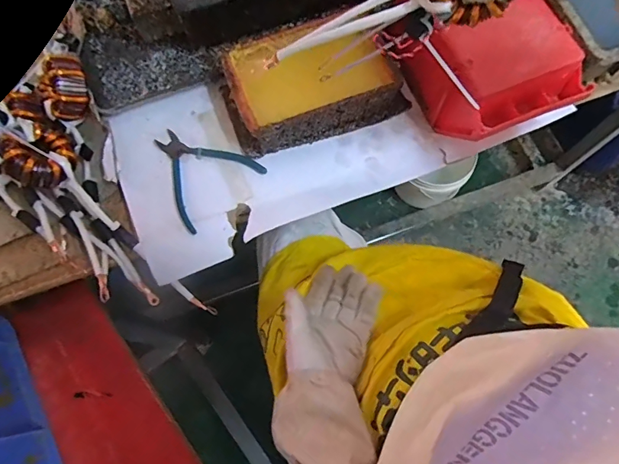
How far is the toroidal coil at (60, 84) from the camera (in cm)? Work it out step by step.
Edge pixels: (64, 54), (64, 121)
Real size parallel to the image plane ≈ 8.8 cm
Apparent size = 121 - 54 = 67 px
Focal length ≈ 440 px
Depth = focal length * real size / apparent size = 440 * 8.8 / 67 = 57.8 cm
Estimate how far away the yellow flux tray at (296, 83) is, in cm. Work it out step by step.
Edge pixels: (229, 115), (395, 65)
Real size parallel to the image plane ≈ 22.9 cm
Apparent size = sqrt((395 - 229)^2 + (115 - 65)^2) = 173 px
Depth = focal length * real size / apparent size = 440 * 22.9 / 173 = 58.2 cm
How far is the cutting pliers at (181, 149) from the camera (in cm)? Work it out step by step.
Edge pixels: (188, 231), (264, 166)
Real size parallel to the image plane ≈ 13.3 cm
Apparent size = sqrt((264 - 188)^2 + (231 - 166)^2) = 100 px
Depth = focal length * real size / apparent size = 440 * 13.3 / 100 = 58.5 cm
